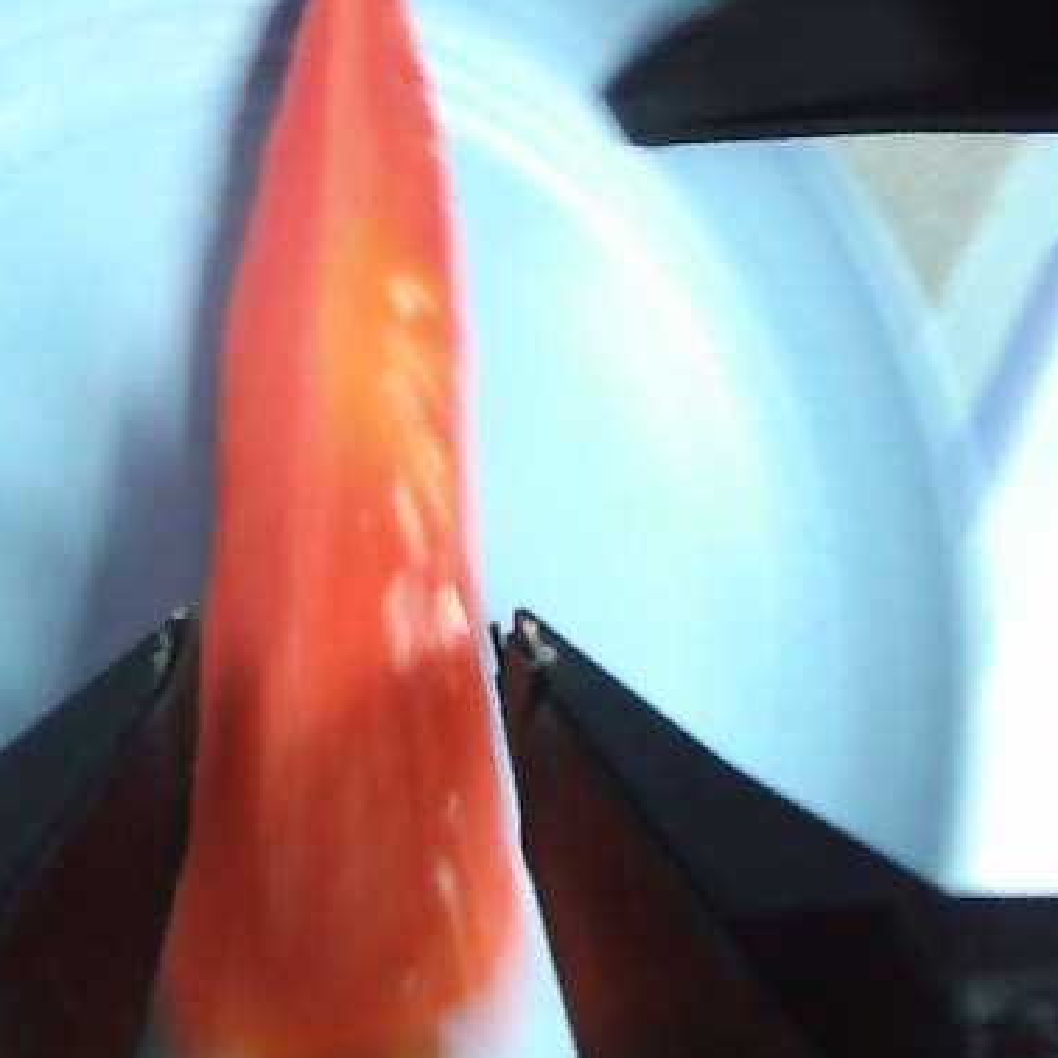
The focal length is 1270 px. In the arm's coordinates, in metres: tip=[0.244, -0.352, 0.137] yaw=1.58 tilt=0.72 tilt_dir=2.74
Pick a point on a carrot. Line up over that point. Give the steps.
Carrot: at (337, 650)
Where the gripper would land: (297, 716)
Error right in the image ≈ 0.005 m
Error up in the image ≈ 0.008 m
Image right, in the arm's axes = (cos(yaw), sin(yaw)) = (cos(1.58), sin(1.58)) = (-0.009, 1.000)
Image up, in the arm's axes = (-sin(yaw), cos(yaw)) = (-1.000, -0.009)
Move = error right · image right + error up · image up = 0.005 · (-0.009, 1.000) + 0.008 · (-1.000, -0.009) = (-0.008, 0.005) m
Target = tip + move = (0.244, -0.352) + (-0.008, 0.005) = (0.236, -0.347) m
Distance to move = √((-0.008)² + 0.005²) = 0.009 m
Lined up already (within 0.02 m)? 0.009 < 0.02, so yes
